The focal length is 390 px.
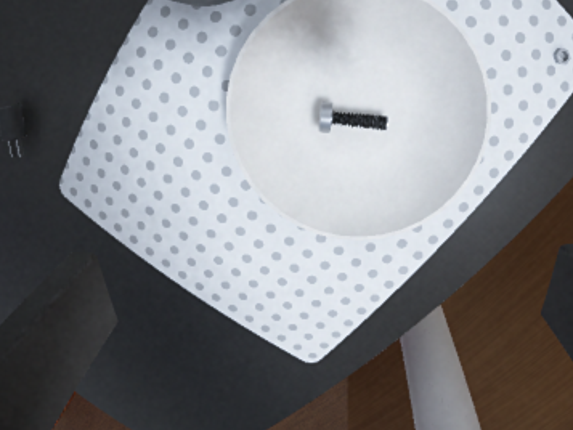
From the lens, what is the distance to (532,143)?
0.276 m

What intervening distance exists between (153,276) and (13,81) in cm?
24.3

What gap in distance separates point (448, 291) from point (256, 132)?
8.92 inches

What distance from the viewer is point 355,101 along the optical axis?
27.9 centimetres

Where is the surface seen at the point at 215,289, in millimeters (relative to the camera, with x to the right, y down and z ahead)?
(-68, 72, 371)

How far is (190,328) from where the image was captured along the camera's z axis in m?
0.400

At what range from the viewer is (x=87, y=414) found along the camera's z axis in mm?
2053

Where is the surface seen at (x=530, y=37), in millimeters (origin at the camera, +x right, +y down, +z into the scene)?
(187, -135, 241)

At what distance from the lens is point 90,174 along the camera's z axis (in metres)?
0.339

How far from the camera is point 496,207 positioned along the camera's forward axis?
11.94 inches

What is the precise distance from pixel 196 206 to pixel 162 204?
0.107 ft

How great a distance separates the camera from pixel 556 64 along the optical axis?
0.245 metres

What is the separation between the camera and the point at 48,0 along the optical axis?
277mm
